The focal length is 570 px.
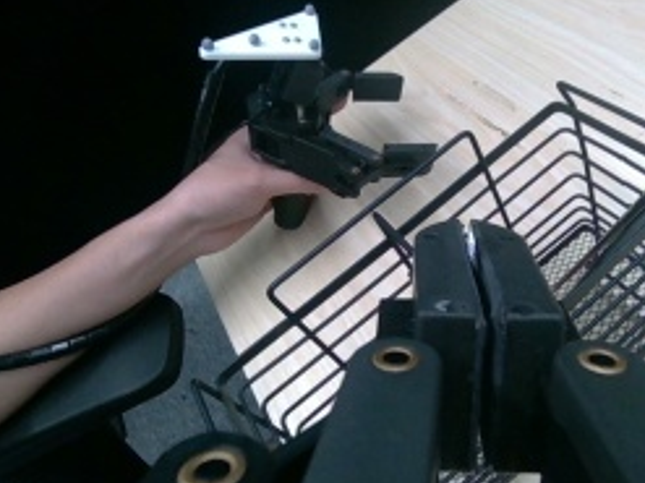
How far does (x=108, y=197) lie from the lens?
45.55 inches

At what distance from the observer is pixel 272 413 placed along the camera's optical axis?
0.39 meters

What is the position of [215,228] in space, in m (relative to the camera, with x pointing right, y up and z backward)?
(-0.074, 0.010, -0.419)

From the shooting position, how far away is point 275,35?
1.193 feet

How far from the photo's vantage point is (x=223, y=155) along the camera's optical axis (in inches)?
16.39

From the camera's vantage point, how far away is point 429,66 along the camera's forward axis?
0.53 m

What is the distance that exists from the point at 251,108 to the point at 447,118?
17.0 cm

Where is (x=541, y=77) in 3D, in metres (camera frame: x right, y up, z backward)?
(0.182, 0.137, -0.448)

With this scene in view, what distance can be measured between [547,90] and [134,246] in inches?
13.13

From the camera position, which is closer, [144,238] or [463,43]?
[144,238]

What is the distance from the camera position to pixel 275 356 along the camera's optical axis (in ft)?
1.35

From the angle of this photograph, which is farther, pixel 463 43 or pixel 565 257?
pixel 463 43

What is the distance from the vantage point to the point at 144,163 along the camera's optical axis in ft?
3.72

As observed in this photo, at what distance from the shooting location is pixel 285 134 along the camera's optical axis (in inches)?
15.11

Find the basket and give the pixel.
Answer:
(583,157)

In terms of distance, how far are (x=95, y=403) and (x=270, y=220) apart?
18.8 centimetres

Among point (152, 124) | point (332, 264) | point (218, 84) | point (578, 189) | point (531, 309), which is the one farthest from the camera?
point (152, 124)

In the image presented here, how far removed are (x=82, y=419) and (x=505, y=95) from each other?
1.301 feet
